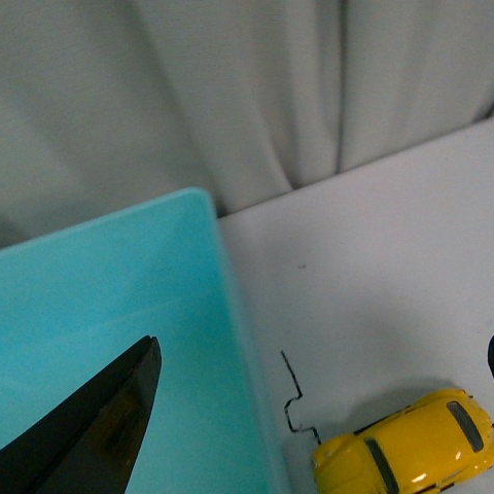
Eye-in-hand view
- How much should the end effector move right or left, up or down, and forward or back to get to the yellow beetle toy near (408, 457)?
- right: 2.2 inches, down: 4.8 inches and forward: 1.9 inches
